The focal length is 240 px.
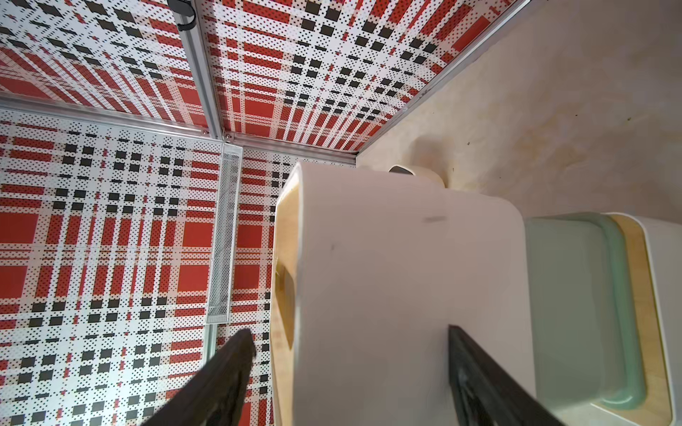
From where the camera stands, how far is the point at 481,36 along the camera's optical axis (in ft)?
1.356

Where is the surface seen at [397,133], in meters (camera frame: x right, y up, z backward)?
(0.140, 0.183, -0.616)

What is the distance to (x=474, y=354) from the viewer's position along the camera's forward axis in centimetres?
8.0

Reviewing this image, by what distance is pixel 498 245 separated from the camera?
0.123 metres

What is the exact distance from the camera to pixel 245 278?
0.726 meters

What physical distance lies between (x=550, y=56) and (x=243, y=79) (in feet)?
1.754

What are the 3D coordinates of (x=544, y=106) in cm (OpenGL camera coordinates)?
(25.8, 12.3, -30.6)

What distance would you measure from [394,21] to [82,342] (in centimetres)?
94.5

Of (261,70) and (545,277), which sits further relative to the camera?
(261,70)

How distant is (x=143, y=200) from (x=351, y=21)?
67.4 cm

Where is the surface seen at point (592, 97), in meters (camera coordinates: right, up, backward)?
(0.274, 0.116, -0.262)

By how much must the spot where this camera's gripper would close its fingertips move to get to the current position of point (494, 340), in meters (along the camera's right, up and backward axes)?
(0.071, -0.008, -0.018)

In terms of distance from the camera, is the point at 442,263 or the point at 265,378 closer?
the point at 442,263

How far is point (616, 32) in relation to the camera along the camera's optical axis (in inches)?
9.74

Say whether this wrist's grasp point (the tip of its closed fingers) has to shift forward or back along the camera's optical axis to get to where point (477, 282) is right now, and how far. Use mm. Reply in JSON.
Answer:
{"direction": "forward", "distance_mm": 17}

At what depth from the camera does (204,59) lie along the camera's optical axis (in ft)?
1.378

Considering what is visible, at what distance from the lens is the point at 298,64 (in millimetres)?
490

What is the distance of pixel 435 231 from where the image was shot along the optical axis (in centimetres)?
10.1

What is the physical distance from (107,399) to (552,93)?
103.6cm

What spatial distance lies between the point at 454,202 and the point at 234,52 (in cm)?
50.5

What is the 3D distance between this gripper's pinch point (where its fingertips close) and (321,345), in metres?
0.023

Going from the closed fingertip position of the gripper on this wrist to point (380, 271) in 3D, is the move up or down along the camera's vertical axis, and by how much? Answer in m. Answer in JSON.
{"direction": "up", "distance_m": 0.030}

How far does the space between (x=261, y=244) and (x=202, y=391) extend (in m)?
0.725

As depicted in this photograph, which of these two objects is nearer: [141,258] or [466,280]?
[466,280]

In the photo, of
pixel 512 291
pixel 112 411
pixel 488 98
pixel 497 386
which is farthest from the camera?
pixel 112 411

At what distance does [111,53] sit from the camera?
1.461 feet

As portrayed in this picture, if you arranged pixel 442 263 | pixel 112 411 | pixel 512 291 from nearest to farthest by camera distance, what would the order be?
pixel 442 263, pixel 512 291, pixel 112 411
